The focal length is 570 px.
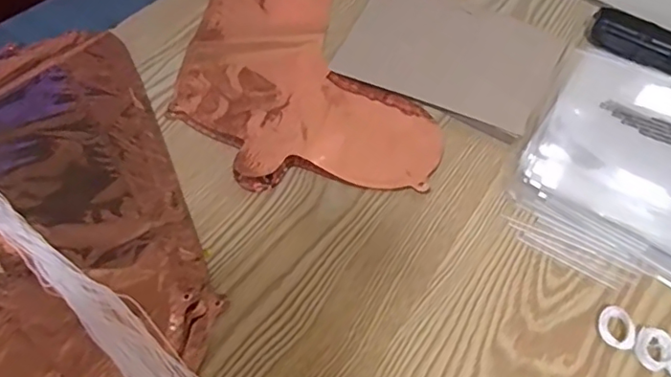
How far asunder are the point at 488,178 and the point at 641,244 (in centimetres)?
13.0

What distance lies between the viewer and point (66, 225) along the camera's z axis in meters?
0.43

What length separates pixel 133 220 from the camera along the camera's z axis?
43.7 centimetres

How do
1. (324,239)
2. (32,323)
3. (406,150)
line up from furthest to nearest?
(406,150) > (324,239) > (32,323)

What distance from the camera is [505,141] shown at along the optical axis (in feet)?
1.72

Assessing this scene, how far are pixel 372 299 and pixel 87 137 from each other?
10.71 inches

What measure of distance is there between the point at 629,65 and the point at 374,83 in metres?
0.28

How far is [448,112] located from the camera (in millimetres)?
542

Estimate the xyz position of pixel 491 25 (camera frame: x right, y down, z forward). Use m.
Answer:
(0.173, -0.182, 0.613)

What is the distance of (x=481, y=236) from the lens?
1.524 feet

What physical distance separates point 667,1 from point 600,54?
170 mm

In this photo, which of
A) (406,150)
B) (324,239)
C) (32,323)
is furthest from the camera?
(406,150)

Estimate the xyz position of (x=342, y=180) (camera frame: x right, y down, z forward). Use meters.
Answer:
(0.006, -0.008, 0.483)

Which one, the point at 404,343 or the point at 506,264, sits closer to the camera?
the point at 404,343

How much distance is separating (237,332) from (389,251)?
0.422 ft

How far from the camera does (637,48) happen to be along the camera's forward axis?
0.61 metres

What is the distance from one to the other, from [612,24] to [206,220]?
49.1 centimetres

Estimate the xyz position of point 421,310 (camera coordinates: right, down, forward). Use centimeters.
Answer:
(6.2, 8.7, 42.3)

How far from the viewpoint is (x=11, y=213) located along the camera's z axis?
1.407ft

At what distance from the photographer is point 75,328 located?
38.7 centimetres

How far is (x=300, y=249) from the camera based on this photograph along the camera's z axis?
0.44 metres

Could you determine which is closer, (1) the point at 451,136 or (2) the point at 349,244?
(2) the point at 349,244
